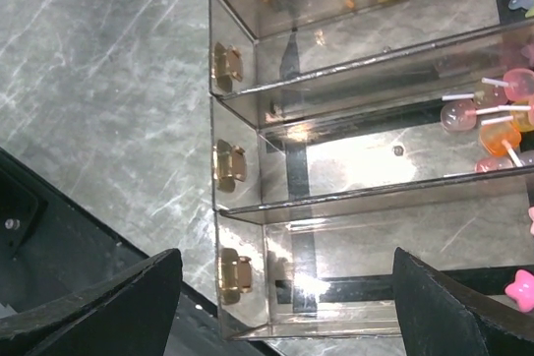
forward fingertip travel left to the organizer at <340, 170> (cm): 12.7
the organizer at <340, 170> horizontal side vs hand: right
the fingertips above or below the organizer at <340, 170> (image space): below
